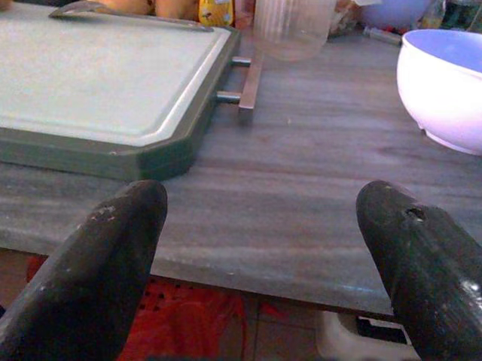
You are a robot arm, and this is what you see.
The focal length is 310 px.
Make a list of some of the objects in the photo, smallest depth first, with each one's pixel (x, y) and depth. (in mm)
white bowl: [440, 71], 191 mm
clear plastic cup: [287, 30], 342 mm

